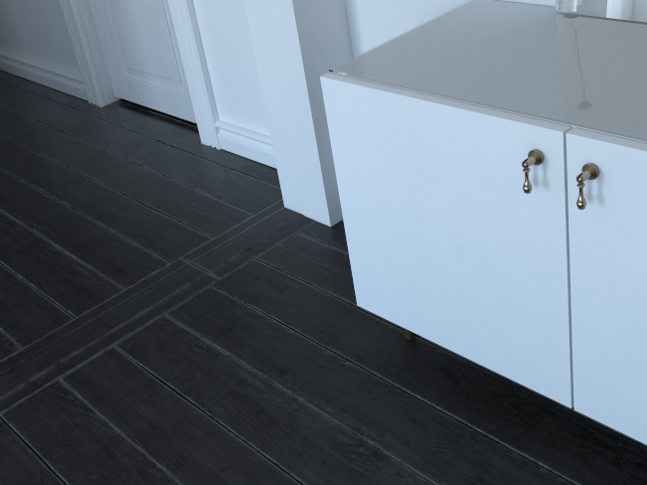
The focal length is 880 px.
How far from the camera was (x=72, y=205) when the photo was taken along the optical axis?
10.4ft

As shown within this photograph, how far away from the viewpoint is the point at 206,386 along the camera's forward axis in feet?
7.23

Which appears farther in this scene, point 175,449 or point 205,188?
point 205,188

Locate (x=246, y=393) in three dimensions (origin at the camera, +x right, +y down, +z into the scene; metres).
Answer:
(-0.19, 0.37, 2.16)

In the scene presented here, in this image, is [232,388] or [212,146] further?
[212,146]

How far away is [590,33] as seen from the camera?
24.6 feet

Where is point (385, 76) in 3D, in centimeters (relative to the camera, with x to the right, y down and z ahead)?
(49, -133, 691)

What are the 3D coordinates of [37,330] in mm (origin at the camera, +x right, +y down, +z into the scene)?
(-828, 254, 2526)

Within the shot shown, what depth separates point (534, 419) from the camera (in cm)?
195

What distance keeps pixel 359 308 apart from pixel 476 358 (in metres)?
0.52

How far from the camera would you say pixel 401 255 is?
77.4 inches

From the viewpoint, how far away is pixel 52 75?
4.32m

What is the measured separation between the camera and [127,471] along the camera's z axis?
6.54 ft

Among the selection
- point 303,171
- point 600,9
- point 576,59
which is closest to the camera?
point 600,9

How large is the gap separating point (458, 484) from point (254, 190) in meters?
1.50

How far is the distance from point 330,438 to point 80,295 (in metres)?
1.04

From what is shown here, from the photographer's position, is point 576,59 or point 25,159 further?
point 576,59

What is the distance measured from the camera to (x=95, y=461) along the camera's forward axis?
2033mm

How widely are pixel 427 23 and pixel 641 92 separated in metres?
2.42

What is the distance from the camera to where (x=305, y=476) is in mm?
1905

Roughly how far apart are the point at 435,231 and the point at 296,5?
2.98ft

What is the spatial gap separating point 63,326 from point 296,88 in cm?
97

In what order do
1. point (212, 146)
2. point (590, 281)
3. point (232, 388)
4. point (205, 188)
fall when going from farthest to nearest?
1. point (212, 146)
2. point (205, 188)
3. point (232, 388)
4. point (590, 281)
